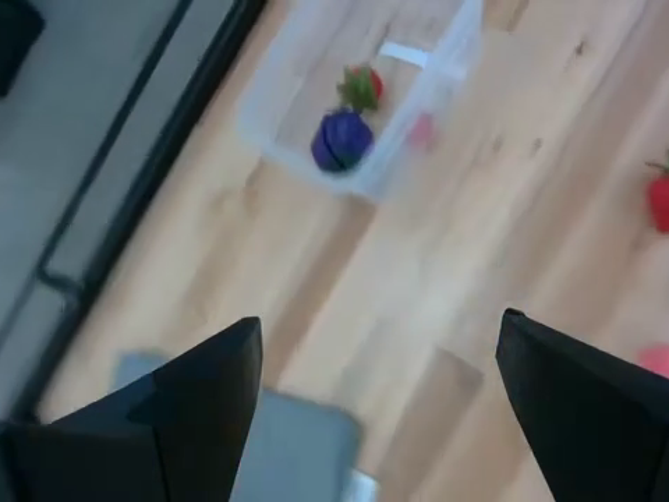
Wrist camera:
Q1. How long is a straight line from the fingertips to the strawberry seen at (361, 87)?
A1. 0.283 metres

